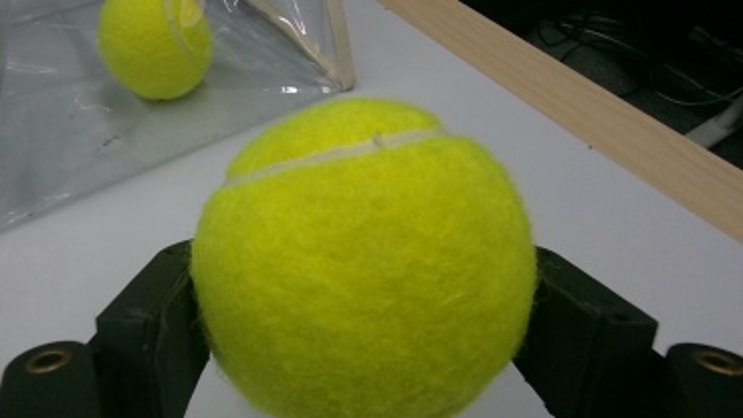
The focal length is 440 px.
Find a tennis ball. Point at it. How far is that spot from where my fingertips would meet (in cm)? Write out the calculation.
Where the fingertips would meet: pixel (350, 267), depth ≈ 11.2 cm
Tennis ball: pixel (366, 267), depth ≈ 6.3 cm
Forward = object depth - fingertip depth = 6.3 - 11.2 = -4.9 cm
Right of the fingertips ≈ -0.2 cm
Down from the fingertips ≈ -0.3 cm
Straight-line distance = sqrt(forward^2 + right^2 + down^2) = sqrt((-4.9)^2 + (-0.2)^2 + (-0.3)^2) = 4.9 cm
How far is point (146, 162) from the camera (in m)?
0.259
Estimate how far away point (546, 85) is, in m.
0.347
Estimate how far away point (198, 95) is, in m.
0.294
